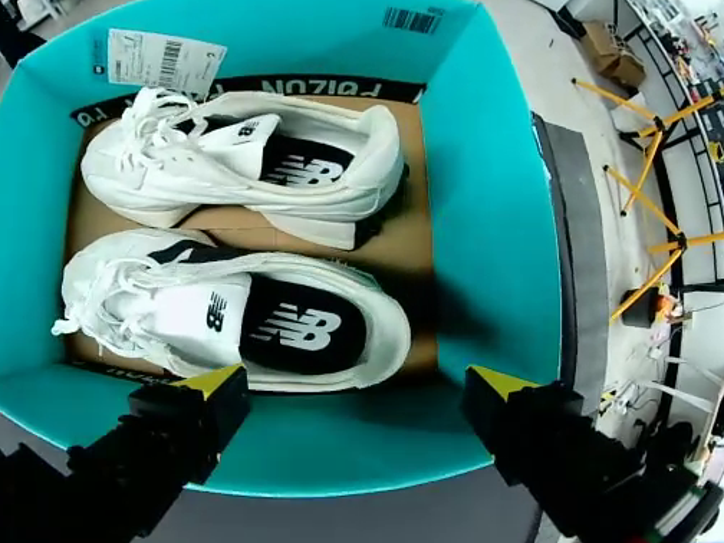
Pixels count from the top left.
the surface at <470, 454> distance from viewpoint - 4.7 inches
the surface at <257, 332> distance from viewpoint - 7.6 inches
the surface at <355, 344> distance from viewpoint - 8.0 inches
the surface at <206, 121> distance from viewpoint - 6.9 inches
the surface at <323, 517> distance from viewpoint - 9.5 inches
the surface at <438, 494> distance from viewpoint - 10.4 inches
